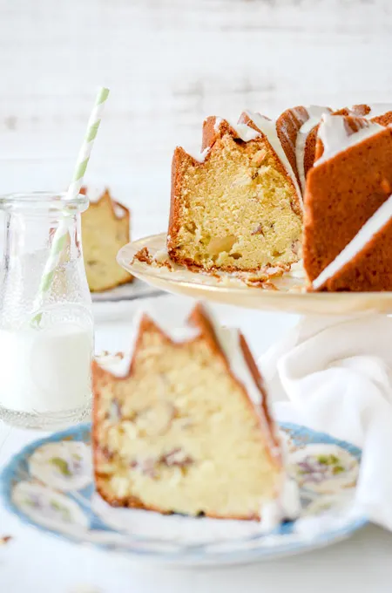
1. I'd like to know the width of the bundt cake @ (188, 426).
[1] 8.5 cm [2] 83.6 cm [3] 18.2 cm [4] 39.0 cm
[1] 8.5 cm
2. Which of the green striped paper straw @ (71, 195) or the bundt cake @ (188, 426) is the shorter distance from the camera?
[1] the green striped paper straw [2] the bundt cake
[2] the bundt cake
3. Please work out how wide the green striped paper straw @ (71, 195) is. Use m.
0.005 m
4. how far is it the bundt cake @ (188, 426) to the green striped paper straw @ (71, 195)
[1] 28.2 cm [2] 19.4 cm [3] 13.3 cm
[2] 19.4 cm
